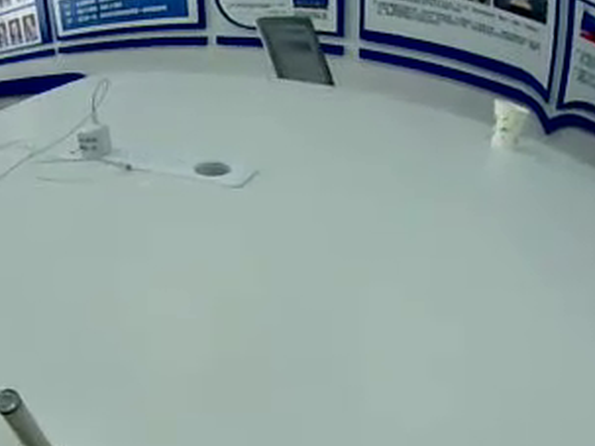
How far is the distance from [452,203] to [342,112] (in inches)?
13.68

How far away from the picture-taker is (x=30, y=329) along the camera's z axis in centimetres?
22.6

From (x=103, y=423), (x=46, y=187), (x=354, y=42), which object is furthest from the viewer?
(x=354, y=42)

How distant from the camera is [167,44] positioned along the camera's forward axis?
7.356 ft

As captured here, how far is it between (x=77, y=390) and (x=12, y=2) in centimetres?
341.1

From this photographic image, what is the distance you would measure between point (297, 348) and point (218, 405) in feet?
0.207

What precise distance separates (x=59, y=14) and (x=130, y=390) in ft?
9.892

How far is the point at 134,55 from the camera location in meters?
2.344

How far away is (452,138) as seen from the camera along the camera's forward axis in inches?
27.89

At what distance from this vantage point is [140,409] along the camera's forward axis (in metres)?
0.189

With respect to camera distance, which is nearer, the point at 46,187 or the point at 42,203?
the point at 42,203

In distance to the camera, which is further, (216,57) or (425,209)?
(216,57)

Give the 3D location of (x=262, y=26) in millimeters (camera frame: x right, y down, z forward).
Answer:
(-70, -599, 1157)

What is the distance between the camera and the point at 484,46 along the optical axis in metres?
1.735

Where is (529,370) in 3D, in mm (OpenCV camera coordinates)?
(173, 91, 249)

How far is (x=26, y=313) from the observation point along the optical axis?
0.238 meters

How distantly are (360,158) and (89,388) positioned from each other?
0.439 metres

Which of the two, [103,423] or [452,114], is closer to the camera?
[103,423]

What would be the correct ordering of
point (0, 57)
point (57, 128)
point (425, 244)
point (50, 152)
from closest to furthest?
point (425, 244)
point (50, 152)
point (57, 128)
point (0, 57)

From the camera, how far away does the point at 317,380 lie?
0.224 m

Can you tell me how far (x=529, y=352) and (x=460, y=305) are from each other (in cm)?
6.7

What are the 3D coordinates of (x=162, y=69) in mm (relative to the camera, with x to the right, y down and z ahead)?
(-772, -979, 2348)

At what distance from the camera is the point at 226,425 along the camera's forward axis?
0.623ft
